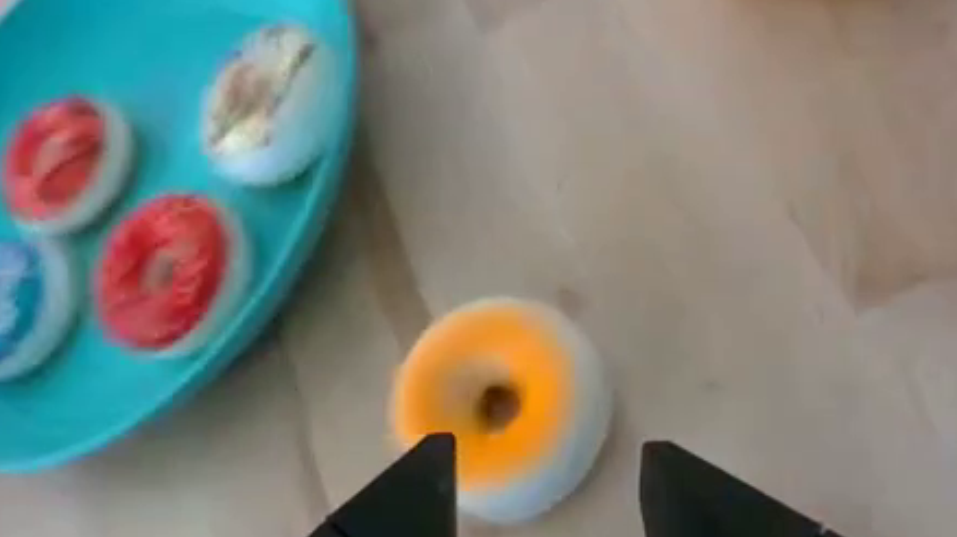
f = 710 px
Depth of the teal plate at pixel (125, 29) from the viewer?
It's about 27.3cm away.

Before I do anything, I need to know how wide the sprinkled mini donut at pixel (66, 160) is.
I'd say 4.5cm.

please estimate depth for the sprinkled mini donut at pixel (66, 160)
It's roughly 23.7cm from the lens.

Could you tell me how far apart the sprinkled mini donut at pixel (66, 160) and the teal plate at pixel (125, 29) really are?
Looks like 7.1cm.

